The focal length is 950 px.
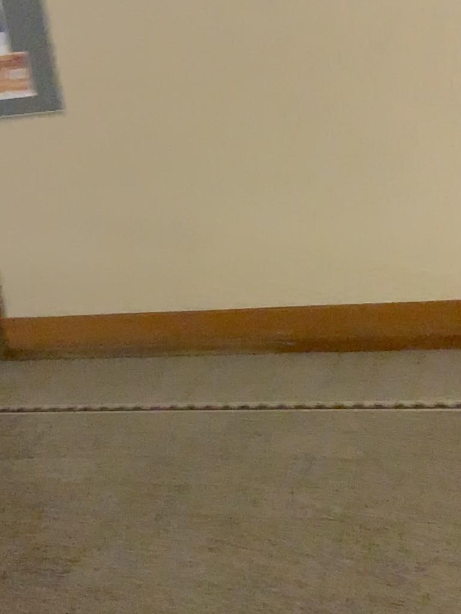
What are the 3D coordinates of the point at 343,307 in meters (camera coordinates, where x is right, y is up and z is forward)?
(0.52, 0.00, 4.39)

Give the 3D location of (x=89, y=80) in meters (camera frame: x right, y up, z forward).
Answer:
(-0.67, 1.07, 4.42)

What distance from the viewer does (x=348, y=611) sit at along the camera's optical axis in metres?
2.56

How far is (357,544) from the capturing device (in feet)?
9.37

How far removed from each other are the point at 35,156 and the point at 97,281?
69 cm

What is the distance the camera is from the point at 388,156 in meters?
4.10

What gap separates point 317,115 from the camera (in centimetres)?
414

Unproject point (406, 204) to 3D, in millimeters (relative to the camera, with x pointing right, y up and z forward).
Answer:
(775, 449, 4145)

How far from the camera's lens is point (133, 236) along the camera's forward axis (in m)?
4.62

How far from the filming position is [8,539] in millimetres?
3186

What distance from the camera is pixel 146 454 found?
3654 millimetres

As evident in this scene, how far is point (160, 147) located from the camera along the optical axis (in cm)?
442

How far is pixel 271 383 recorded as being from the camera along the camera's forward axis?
4.17 metres

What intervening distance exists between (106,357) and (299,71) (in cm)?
170
